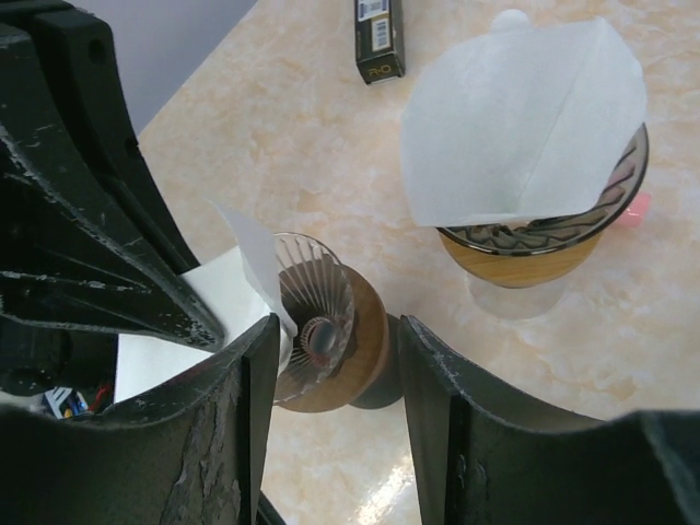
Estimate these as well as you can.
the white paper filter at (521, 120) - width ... 10 centimeters
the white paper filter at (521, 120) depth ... 23 centimeters
